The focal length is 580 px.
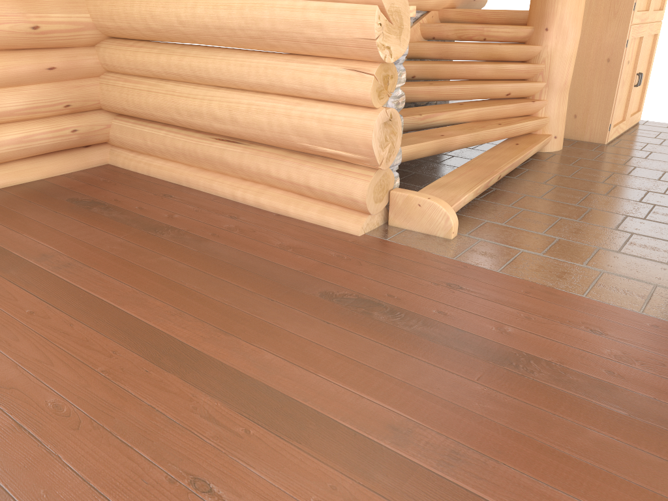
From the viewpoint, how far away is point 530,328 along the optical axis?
9.81 feet

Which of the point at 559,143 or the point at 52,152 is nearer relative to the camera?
the point at 52,152

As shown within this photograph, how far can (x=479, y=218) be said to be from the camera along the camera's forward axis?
4.47 meters

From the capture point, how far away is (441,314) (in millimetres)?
3106

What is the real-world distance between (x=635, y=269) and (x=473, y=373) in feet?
5.61

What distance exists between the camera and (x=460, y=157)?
20.3ft

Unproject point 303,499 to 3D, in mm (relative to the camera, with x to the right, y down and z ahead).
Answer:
(-105, 840, 1953)

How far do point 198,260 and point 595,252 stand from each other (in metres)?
2.64

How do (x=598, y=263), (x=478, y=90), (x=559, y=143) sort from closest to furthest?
(x=598, y=263)
(x=478, y=90)
(x=559, y=143)

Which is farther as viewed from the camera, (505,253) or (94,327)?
(505,253)

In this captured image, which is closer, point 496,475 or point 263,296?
point 496,475

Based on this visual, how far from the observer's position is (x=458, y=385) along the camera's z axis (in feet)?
8.32

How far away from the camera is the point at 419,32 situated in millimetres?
6427

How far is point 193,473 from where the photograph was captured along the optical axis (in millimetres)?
2051

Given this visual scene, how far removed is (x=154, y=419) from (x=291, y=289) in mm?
1226

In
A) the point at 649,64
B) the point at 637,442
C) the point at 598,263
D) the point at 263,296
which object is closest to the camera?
the point at 637,442

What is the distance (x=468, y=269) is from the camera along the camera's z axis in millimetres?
3635

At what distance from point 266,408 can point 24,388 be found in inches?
41.5

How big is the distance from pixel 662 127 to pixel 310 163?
19.2 feet

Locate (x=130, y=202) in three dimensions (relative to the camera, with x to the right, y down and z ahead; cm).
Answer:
(-166, -39, 471)

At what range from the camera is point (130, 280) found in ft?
11.2

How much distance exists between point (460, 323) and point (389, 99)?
180 cm

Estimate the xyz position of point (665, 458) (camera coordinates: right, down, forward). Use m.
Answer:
(1.23, 0.77, 2.15)
